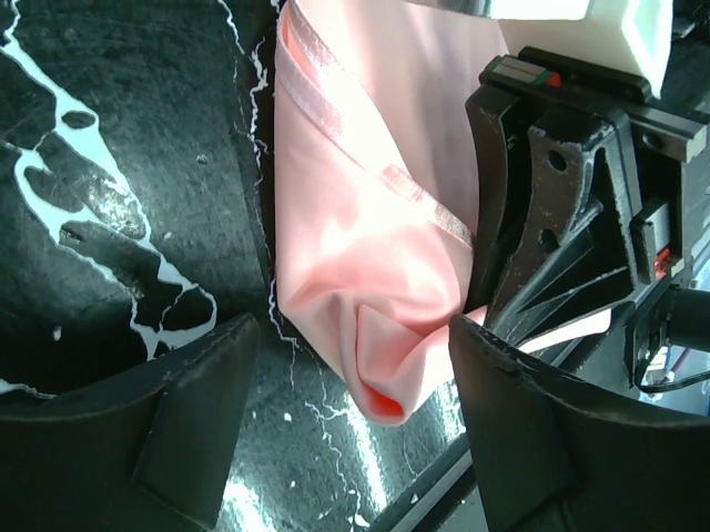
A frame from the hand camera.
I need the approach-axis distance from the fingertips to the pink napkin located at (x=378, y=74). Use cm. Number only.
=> 9.0
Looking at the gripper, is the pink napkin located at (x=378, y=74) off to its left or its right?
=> right
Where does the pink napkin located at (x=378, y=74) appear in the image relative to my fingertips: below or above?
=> above
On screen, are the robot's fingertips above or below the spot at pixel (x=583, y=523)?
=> above
